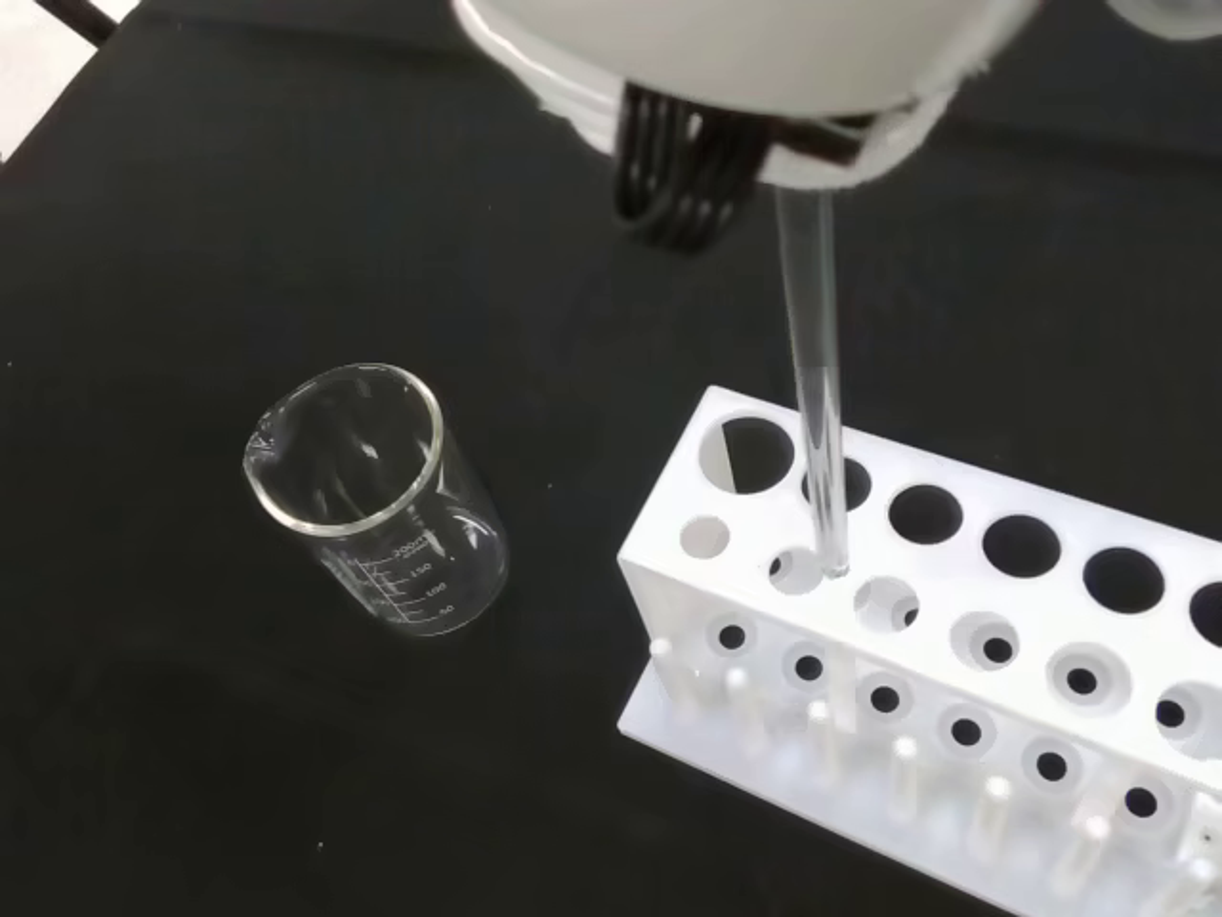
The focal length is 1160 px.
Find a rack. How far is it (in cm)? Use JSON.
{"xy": [955, 650], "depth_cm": 33.7}
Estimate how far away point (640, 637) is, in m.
0.452
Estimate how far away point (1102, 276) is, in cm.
49.8
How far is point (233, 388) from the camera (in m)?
0.555
